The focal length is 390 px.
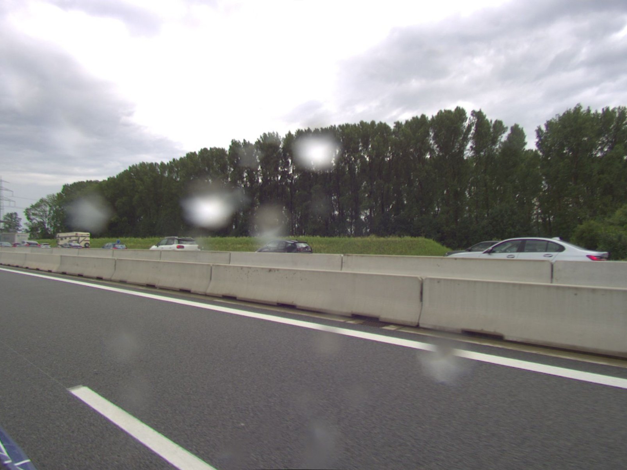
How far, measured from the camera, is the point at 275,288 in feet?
29.0

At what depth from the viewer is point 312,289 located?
8.17m

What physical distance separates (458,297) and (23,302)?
1016 cm

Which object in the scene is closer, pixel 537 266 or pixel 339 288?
pixel 339 288

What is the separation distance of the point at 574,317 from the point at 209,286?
317 inches

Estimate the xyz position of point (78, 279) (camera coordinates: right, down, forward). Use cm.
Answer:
(-963, 177, 1569)

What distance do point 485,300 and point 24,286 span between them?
1447cm

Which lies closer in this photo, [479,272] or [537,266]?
[537,266]

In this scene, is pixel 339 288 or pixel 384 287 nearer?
pixel 384 287

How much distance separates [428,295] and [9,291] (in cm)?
1258

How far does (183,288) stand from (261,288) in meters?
3.25

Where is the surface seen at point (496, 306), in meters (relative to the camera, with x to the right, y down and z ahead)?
(2.70, 1.03, 5.87)

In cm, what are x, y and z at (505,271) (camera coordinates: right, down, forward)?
(478, 88, 990)

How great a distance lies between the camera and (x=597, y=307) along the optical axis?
16.8ft

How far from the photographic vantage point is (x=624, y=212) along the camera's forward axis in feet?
222

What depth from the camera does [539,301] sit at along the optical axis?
555 cm

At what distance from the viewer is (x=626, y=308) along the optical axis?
195 inches

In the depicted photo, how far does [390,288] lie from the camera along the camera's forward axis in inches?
276

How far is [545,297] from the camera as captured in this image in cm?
549

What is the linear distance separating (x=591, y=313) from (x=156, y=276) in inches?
442

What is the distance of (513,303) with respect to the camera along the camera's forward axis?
5746mm

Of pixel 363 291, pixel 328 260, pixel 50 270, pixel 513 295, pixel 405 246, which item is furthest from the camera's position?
pixel 405 246

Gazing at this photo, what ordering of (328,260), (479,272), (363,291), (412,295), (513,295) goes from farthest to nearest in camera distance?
(328,260) > (479,272) > (363,291) > (412,295) > (513,295)
